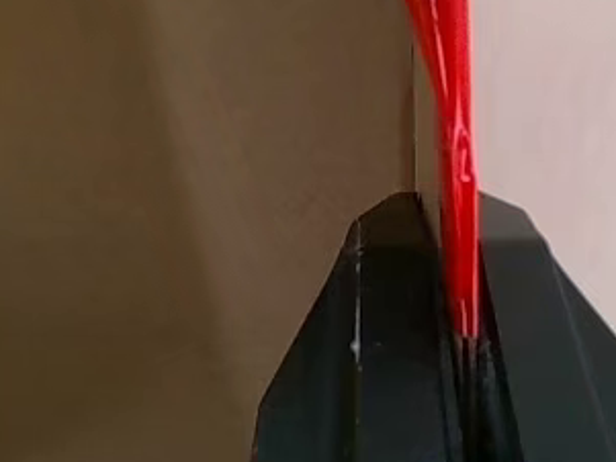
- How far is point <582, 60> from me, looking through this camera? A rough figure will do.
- 13 centimetres
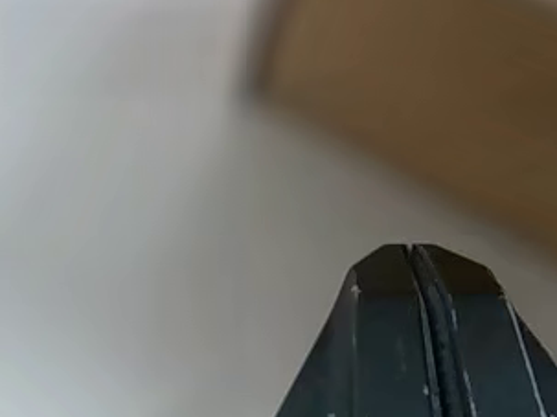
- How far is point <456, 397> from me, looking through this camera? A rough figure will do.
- 6 centimetres
